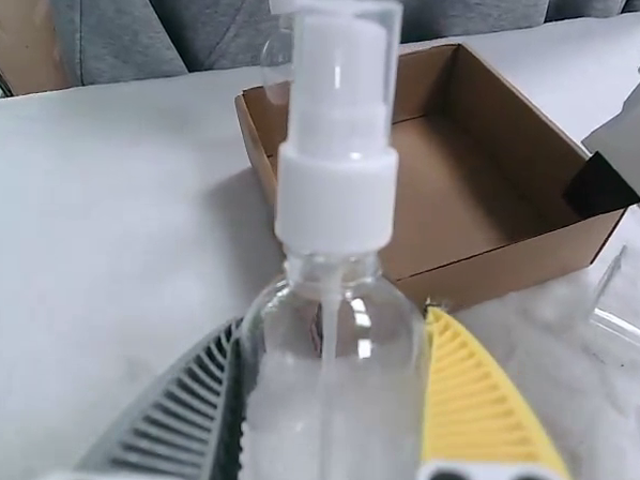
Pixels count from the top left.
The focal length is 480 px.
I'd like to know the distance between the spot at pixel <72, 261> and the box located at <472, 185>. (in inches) About 10.4 inches apart.
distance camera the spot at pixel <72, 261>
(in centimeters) Estimated at 29.2 centimeters.
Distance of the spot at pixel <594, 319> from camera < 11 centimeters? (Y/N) N
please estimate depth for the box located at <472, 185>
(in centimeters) That's 33.5 centimeters.
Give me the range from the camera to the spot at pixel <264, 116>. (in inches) The spot at pixel <264, 116> sits about 13.3 inches away.
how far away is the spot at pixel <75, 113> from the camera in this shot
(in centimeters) 39.9 centimeters from the camera.
